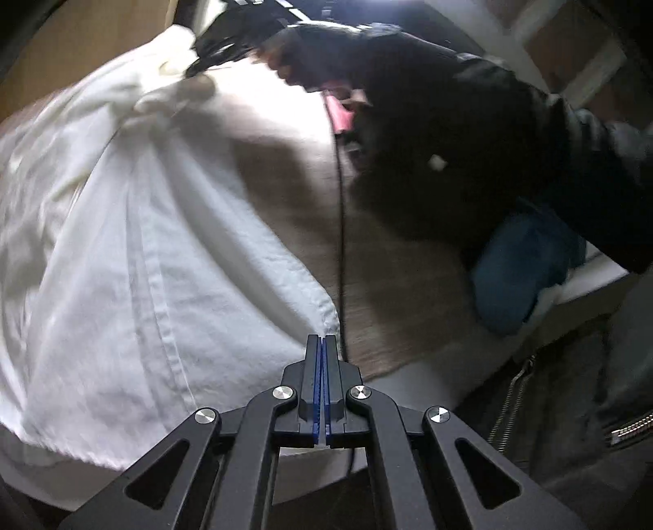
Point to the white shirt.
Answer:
[135,228]

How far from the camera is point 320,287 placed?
7.14 inches

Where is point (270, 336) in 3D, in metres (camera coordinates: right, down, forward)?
(-0.035, 0.038, 0.156)

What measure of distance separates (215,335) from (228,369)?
22mm

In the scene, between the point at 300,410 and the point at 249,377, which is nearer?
the point at 300,410

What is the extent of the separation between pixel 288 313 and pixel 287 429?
10.1cm

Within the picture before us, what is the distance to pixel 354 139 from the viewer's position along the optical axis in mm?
243

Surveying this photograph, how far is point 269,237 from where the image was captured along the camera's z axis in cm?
18.0

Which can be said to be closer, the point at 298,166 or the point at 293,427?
the point at 293,427

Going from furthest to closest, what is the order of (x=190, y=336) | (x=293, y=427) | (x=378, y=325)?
(x=378, y=325)
(x=190, y=336)
(x=293, y=427)

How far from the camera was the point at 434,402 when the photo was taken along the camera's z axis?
18.6cm

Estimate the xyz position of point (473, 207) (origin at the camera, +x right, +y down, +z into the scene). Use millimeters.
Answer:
(152, -72, 218)

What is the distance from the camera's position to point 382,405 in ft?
0.240

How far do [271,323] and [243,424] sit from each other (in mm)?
101

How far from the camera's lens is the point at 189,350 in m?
0.134

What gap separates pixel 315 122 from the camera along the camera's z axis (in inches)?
9.91

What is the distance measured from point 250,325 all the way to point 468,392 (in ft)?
0.706

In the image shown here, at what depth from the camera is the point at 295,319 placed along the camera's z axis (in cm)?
16.5
